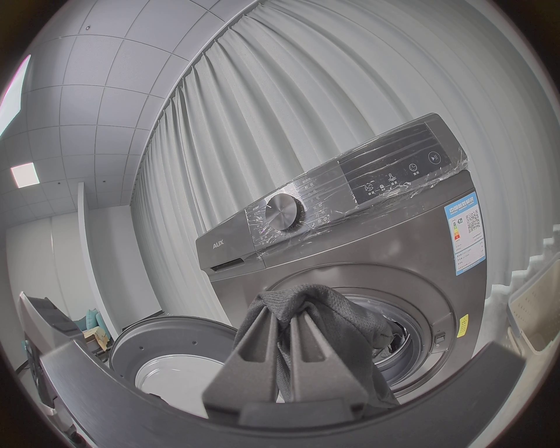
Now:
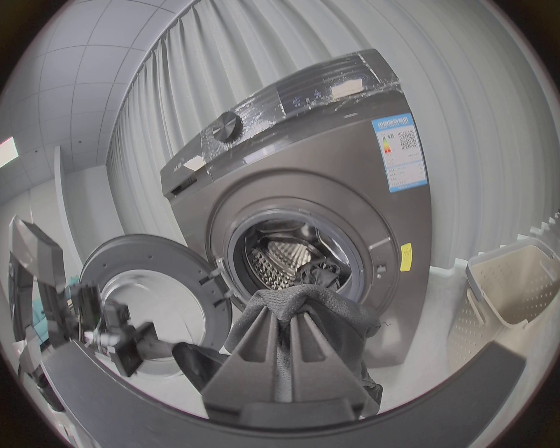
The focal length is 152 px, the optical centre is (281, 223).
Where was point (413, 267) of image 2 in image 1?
[467, 332]
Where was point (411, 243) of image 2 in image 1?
[468, 314]
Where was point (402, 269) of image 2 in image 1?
[459, 335]
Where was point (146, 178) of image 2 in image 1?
[171, 224]
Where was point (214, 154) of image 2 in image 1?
[268, 240]
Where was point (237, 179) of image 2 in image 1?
[296, 268]
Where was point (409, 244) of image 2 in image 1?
[466, 315]
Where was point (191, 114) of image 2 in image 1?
[216, 166]
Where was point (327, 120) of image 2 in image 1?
[403, 209]
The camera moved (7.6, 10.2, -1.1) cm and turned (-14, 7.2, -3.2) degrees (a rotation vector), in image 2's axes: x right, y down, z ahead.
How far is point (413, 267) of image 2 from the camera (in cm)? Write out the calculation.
Match in image 1: (467, 332)
Lens distortion: too large to triangulate
Estimated depth ≈ 22.0 cm
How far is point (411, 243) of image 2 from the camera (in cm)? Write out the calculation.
Match in image 1: (468, 314)
Lens distortion: too large to triangulate
Estimated depth ≈ 21.0 cm
